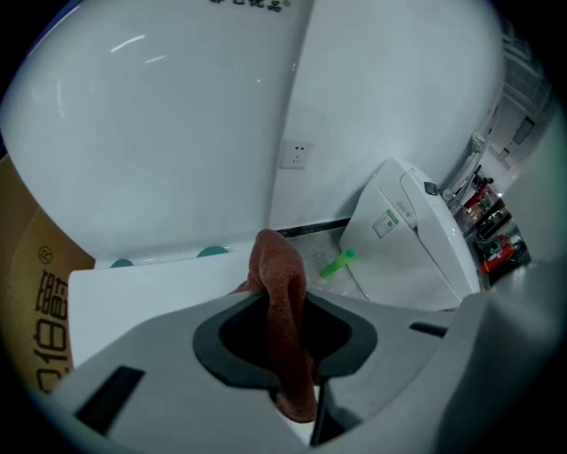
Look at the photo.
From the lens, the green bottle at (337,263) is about 50.6 centimeters away.
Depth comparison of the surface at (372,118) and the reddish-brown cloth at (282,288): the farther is the surface at (372,118).
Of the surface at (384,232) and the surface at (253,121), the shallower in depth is the surface at (253,121).
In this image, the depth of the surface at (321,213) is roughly 63.2 centimeters.
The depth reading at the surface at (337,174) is 45.6 centimeters.
